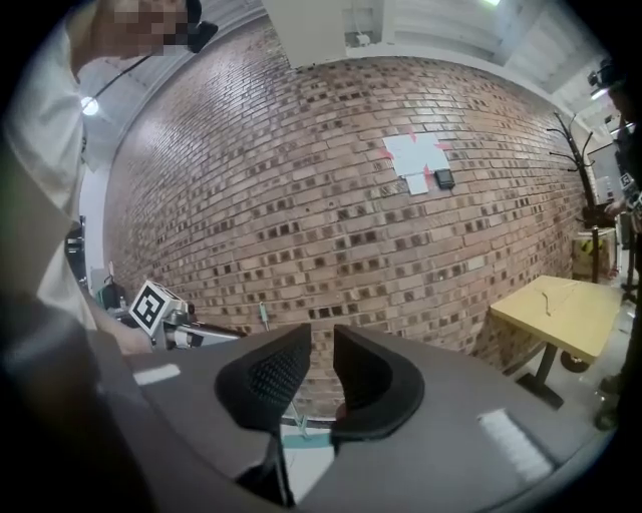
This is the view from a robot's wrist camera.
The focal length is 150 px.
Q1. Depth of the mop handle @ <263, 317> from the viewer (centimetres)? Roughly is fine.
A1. 74 centimetres

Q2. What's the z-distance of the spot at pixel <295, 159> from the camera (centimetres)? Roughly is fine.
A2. 68 centimetres

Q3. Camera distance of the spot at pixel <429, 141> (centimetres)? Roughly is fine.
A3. 56 centimetres

